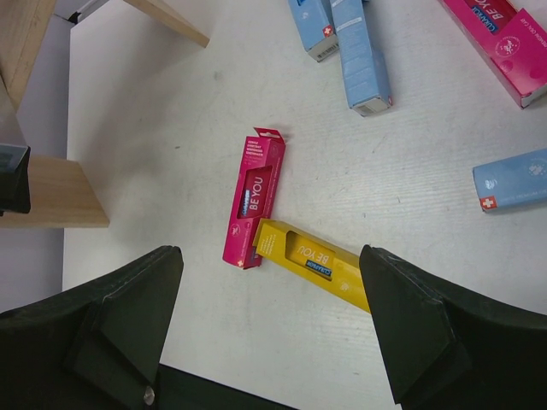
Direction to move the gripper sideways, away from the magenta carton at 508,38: left.
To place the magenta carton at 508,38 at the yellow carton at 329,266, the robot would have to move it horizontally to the left in the image.
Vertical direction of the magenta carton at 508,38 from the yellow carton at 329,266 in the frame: up
